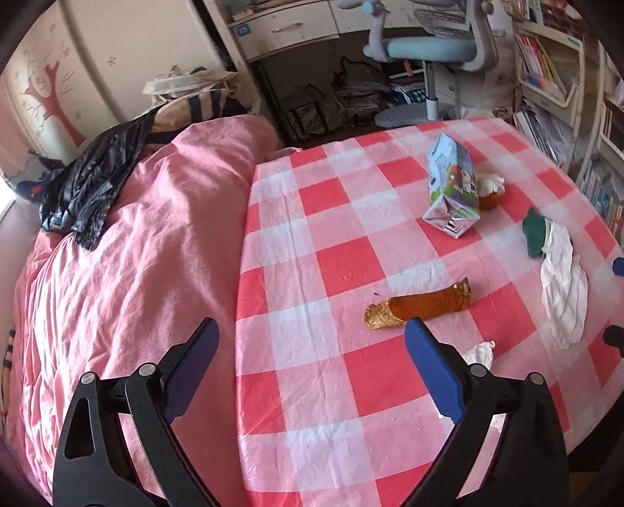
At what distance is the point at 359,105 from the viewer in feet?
3.843

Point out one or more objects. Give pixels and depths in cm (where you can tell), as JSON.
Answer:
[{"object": "shiny black bag", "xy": [86, 187]}, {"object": "blanket", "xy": [137, 234], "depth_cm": 28.3}]

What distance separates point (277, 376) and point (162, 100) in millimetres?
1018

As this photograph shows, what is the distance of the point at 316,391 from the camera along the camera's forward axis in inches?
6.55

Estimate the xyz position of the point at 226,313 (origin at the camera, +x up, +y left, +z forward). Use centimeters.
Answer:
(-6.1, 8.5, 22.8)

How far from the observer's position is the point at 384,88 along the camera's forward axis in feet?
3.772

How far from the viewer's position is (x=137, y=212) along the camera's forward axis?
33.5 centimetres

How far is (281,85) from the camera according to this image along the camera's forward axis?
128.3 centimetres

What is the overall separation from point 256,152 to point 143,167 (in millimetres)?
253

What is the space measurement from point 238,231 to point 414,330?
25.3cm

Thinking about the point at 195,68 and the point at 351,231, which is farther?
the point at 195,68

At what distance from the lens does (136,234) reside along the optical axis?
0.931 ft

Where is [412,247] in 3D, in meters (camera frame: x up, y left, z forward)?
(0.006, -0.101, 0.222)

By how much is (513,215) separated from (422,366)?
23.7 centimetres

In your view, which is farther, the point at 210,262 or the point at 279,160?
the point at 279,160

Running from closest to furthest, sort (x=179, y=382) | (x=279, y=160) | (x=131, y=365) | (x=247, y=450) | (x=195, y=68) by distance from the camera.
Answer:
(x=179, y=382)
(x=247, y=450)
(x=131, y=365)
(x=279, y=160)
(x=195, y=68)

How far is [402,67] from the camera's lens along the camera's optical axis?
1.094m

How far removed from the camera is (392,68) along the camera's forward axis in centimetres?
114.9
